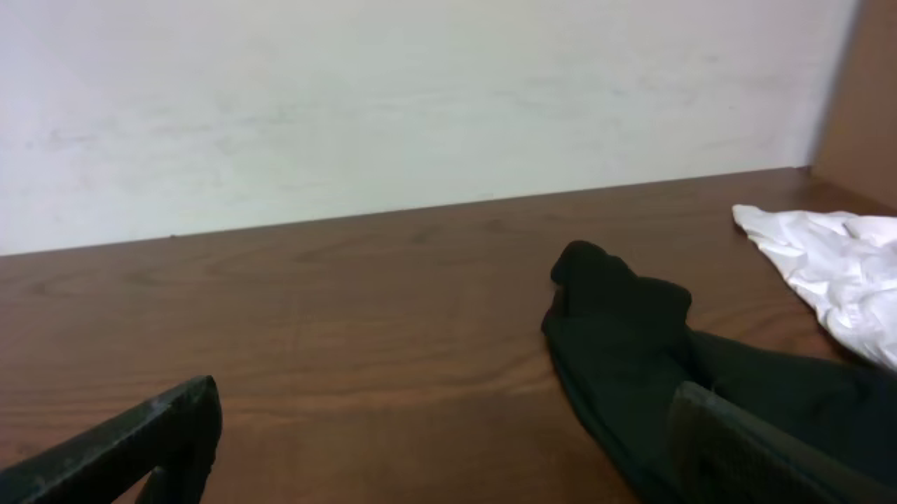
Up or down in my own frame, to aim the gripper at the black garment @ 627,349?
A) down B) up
A) down

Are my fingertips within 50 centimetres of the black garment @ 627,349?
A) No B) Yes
B) Yes

